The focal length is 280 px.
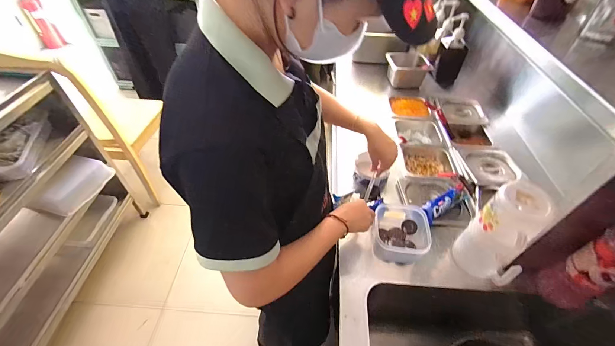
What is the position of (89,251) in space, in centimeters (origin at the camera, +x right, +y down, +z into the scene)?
(-99.1, 35.6, 127.3)

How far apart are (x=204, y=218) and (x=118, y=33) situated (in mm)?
2233

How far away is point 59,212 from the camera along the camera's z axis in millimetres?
1110

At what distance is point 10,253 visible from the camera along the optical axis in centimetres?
105.8

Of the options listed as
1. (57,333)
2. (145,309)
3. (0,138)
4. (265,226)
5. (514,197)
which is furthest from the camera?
(145,309)

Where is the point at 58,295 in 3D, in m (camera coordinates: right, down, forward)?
(-1.014, 0.498, 1.141)

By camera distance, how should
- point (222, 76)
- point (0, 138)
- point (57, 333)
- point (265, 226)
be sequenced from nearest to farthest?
1. point (222, 76)
2. point (265, 226)
3. point (0, 138)
4. point (57, 333)

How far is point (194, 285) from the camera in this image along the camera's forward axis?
56.62 inches

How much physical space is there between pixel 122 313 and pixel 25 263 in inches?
16.97

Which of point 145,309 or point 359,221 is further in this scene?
point 145,309

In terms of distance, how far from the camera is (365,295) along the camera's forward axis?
63.4cm

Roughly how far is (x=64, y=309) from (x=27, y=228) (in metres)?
0.365

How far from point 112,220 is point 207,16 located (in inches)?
56.27

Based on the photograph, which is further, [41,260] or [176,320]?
[176,320]

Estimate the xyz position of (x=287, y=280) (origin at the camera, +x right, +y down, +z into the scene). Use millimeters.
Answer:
(-33, 184, 479)

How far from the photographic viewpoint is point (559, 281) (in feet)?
1.972

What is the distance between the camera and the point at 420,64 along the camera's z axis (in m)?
1.275

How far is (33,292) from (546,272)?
1.626 m

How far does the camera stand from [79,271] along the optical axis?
122.4cm

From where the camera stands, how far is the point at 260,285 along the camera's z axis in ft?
1.488

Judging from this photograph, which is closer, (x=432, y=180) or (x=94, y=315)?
(x=432, y=180)

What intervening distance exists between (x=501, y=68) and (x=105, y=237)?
200.7 cm

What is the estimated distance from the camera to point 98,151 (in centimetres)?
128.1
